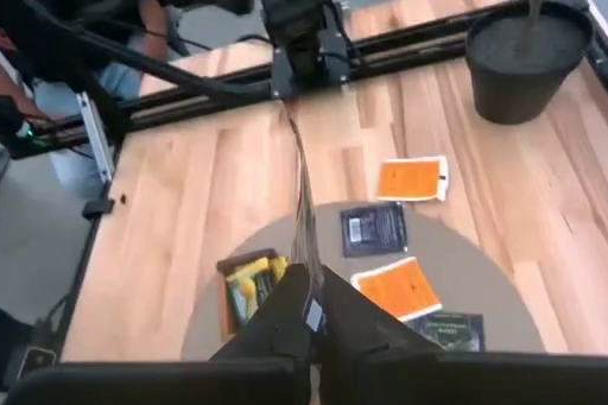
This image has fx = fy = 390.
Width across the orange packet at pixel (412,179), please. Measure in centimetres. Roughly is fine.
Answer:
Approx. 8 cm.
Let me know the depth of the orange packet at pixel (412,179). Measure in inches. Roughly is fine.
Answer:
Approx. 19 in.
